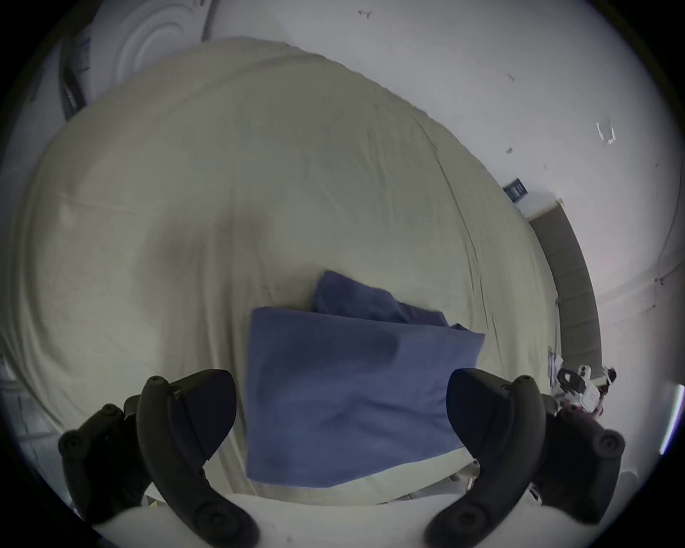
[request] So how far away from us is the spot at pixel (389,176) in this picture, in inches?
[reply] The camera is 12.9 in from the spot at pixel (389,176).
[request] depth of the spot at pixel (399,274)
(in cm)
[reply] 26.1 cm from the camera.
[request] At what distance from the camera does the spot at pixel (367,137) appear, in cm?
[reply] The spot at pixel (367,137) sits about 35.0 cm away.
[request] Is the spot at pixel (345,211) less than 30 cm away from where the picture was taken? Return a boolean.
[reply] true
